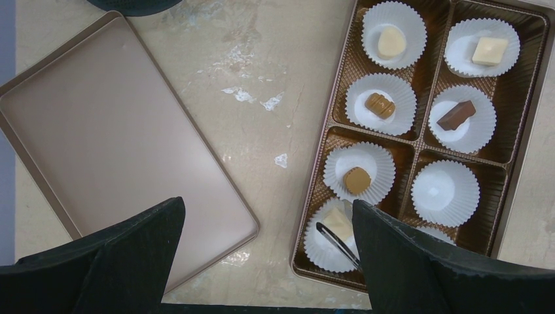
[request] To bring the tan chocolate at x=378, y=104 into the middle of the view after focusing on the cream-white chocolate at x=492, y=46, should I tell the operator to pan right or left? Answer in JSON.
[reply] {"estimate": "left"}
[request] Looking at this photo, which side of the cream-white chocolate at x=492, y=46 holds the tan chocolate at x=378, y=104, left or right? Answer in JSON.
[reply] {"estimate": "left"}
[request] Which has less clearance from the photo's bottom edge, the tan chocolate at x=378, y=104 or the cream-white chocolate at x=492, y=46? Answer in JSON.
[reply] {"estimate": "the tan chocolate"}
